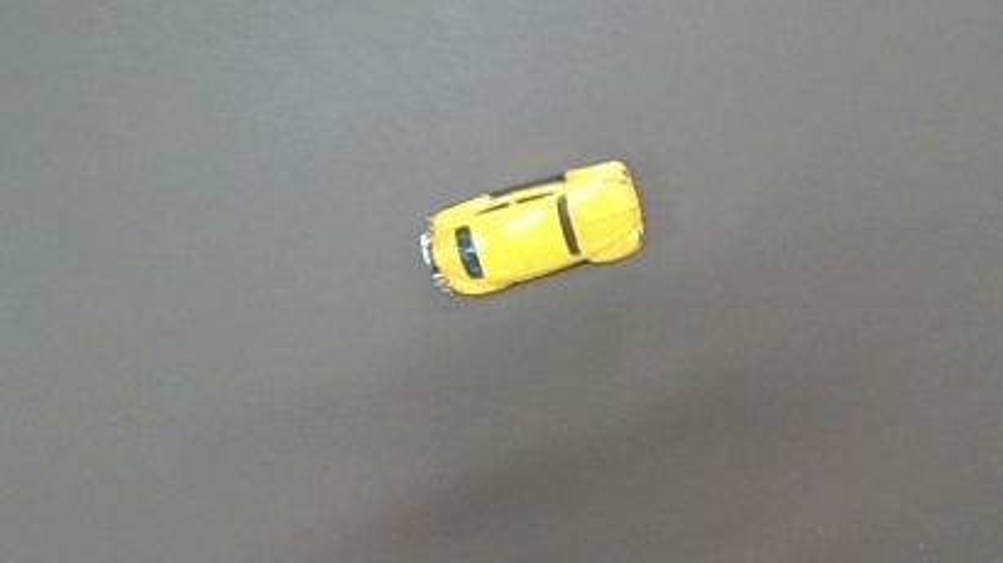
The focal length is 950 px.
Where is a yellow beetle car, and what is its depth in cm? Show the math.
Location: (534, 228)
Edge pixels: (424, 261), (639, 202)
Apparent size = √((639 - 424)² + (261 - 202)²) = 223 px
Physical size ≈ 11.1 cm
Depth = focal length × physical size / apparent size = 950 × 11.1 / 223 = 47.3 cm
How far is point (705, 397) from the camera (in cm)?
51.6
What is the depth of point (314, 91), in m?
0.46
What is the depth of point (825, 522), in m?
0.54
